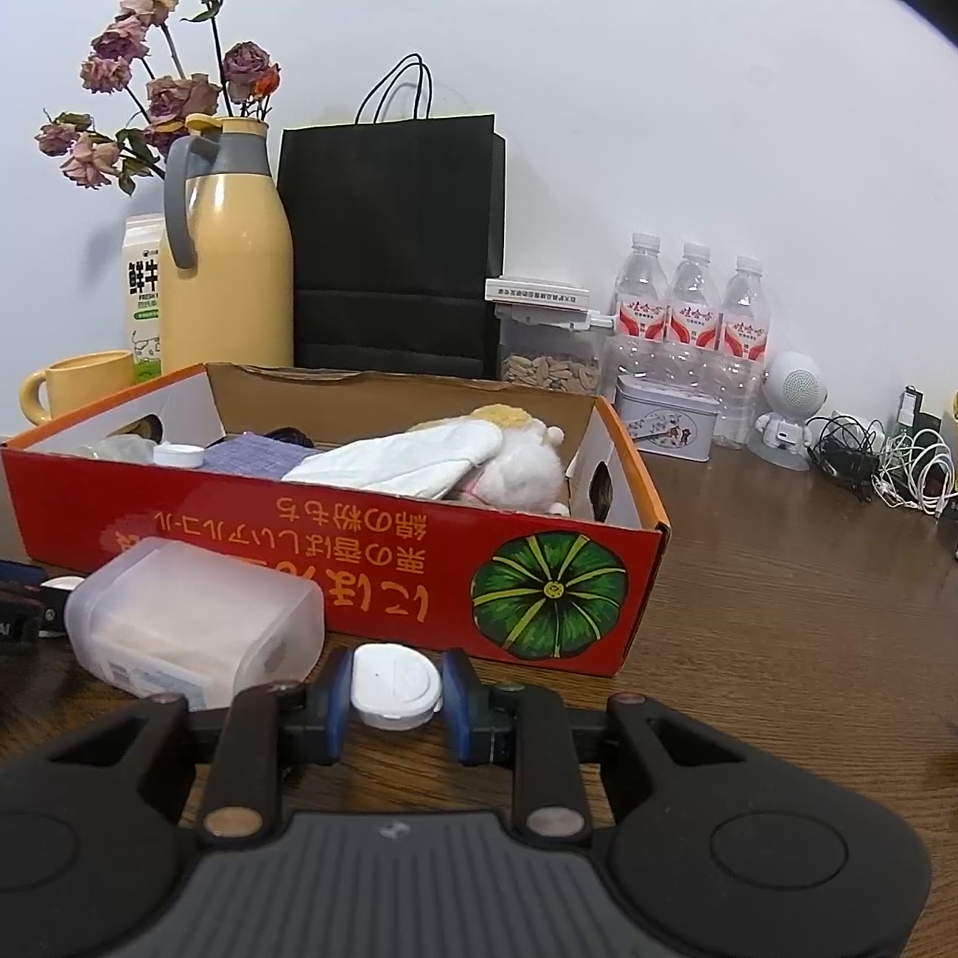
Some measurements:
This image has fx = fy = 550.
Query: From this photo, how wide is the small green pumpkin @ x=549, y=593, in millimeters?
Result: 59
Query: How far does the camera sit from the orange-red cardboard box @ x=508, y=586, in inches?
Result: 8
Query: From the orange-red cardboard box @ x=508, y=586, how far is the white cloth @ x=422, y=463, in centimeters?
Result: 7
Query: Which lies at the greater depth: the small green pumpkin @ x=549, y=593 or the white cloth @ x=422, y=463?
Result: white cloth
